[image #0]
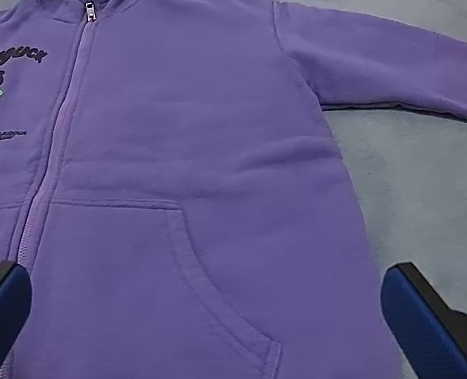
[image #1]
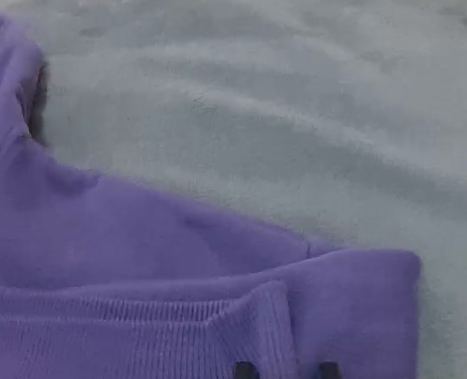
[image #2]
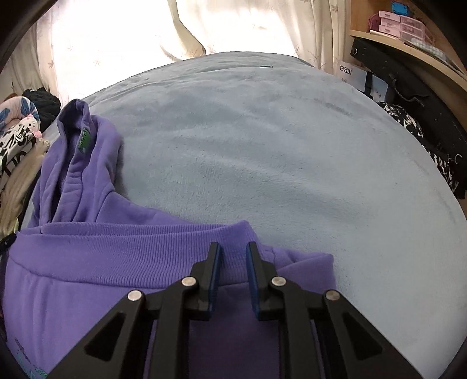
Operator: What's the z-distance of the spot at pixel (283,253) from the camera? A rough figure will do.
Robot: 12 cm
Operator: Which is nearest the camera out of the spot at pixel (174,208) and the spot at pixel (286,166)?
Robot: The spot at pixel (174,208)
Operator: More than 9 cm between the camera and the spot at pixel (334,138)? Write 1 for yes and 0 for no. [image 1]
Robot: 1
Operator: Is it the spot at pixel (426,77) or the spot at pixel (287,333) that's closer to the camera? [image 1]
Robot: The spot at pixel (287,333)
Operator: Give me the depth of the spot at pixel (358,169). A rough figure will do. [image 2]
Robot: 17 cm
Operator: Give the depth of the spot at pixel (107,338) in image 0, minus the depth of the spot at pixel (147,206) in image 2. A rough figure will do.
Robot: 9 cm
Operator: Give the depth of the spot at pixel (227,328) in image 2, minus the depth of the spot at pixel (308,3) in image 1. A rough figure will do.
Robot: -25 cm
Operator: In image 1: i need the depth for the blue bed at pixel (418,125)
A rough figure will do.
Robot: 21 cm
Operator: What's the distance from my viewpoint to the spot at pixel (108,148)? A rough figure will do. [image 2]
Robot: 18 cm
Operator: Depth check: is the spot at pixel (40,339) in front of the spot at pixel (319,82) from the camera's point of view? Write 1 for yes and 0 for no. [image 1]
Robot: 1
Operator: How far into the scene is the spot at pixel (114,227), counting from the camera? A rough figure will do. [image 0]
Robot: 30 cm
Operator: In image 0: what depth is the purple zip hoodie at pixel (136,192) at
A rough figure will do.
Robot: 32 cm
